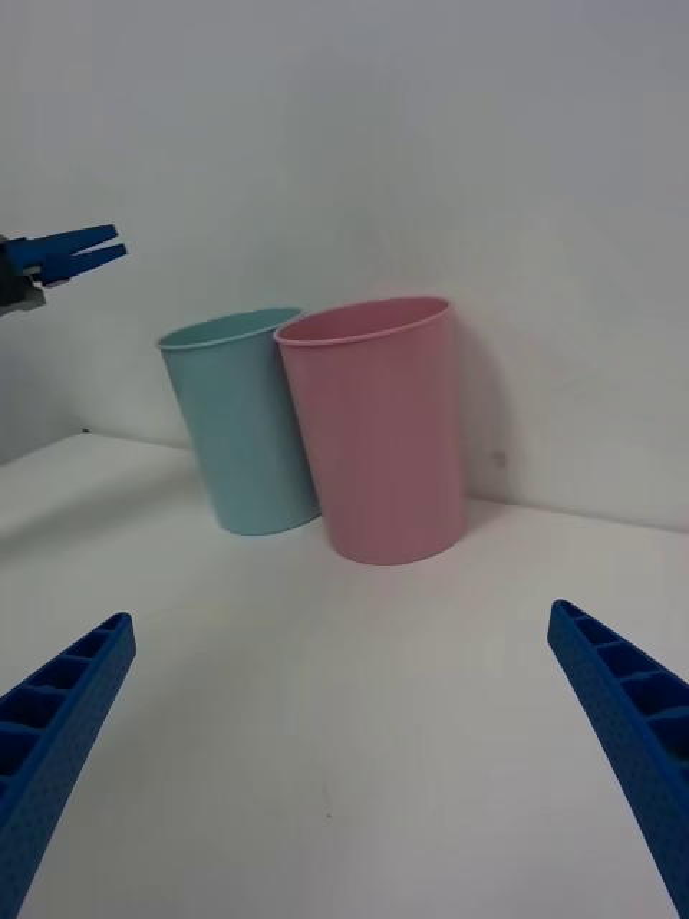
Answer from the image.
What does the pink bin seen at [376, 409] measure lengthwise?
Looks like 26.9 centimetres.
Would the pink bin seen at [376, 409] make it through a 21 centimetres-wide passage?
yes
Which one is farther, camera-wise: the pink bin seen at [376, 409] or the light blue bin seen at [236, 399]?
My answer is the light blue bin.
